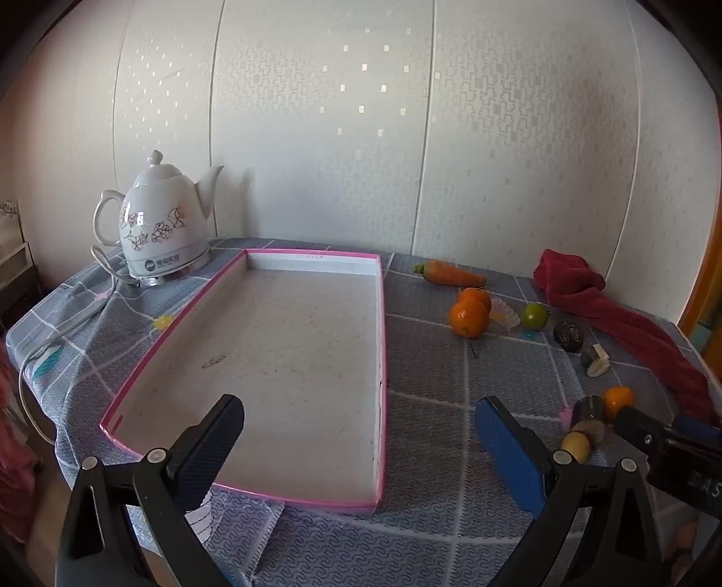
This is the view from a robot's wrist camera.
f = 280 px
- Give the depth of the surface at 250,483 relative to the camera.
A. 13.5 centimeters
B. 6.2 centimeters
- A
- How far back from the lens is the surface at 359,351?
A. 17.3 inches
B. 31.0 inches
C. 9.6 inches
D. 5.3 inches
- C
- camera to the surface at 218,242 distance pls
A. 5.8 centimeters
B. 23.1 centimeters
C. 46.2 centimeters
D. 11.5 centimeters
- C
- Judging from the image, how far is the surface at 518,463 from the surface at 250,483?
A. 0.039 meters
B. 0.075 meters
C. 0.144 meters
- C
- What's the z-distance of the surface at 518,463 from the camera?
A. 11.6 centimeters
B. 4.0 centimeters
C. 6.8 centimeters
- C
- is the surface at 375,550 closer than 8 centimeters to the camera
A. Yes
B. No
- B
